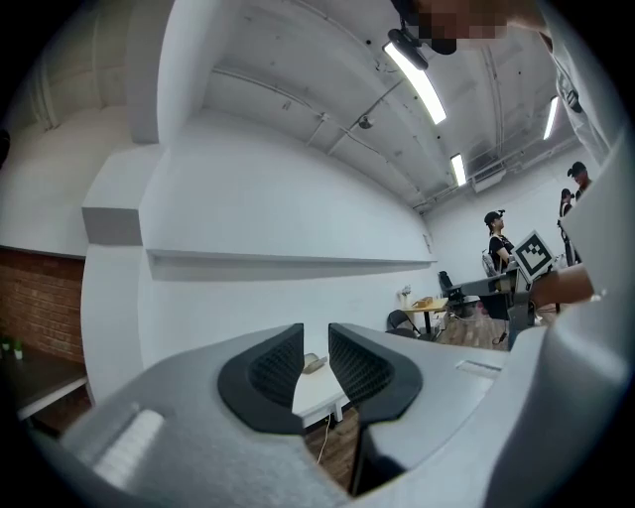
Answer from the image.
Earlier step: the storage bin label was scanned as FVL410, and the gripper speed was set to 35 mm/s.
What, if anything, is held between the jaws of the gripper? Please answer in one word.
Nothing
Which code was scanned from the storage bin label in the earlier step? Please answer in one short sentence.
The scanned storage bin label was FVL410.
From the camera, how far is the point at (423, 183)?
~3.15 m.
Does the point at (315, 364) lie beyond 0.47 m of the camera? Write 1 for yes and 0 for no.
1
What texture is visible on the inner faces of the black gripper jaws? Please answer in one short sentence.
The inner faces have a ridged, grid-like texture.
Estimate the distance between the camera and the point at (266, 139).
~1.37 m.
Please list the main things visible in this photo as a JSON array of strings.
["gripper jaws", "white walls", "ceiling lights", "brick wall", "people", "black-and-white square marker", "tables", "chair", "wooden floor"]
